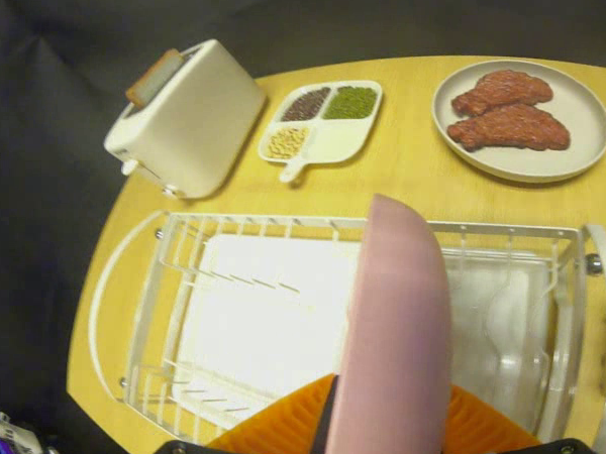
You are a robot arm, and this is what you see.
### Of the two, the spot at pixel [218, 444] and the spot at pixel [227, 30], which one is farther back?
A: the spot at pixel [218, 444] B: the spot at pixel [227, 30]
B

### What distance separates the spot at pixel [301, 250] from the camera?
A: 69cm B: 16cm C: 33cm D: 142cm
C

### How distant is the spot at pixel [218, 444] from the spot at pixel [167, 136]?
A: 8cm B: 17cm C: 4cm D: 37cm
D

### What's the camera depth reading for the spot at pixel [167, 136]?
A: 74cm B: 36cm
B

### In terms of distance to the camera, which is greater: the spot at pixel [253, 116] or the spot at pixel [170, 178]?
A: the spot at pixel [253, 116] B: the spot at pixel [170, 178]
A

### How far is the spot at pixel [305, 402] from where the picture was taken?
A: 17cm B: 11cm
B

